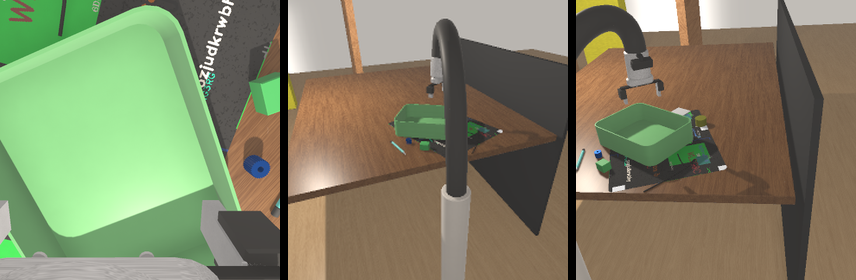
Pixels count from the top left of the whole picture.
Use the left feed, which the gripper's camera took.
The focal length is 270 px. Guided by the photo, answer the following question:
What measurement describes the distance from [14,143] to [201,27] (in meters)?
0.239

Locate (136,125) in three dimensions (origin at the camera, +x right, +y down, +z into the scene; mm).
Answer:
(-5, -16, 300)

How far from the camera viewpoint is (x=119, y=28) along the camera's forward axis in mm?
256

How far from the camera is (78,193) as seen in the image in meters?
0.316

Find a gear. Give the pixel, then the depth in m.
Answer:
[256,166], 0.310 m

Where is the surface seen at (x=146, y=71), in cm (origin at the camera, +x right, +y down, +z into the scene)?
(0.7, -7.4, 28.5)

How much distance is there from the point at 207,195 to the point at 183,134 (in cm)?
8.5

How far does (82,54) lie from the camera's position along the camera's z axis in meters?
0.274

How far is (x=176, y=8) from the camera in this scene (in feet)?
0.899

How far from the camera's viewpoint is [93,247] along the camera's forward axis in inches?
13.34

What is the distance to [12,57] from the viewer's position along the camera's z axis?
271 mm

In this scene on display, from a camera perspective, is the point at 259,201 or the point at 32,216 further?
the point at 259,201

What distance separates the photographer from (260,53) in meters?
0.295

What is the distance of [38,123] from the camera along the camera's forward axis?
28.9 centimetres

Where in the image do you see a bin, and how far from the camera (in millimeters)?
[97,143], 302 millimeters

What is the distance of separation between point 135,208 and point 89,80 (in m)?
0.163

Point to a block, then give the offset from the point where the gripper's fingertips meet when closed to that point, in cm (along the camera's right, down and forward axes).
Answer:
[272,93], offset (15.3, -8.6, 14.2)

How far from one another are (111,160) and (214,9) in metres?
0.195
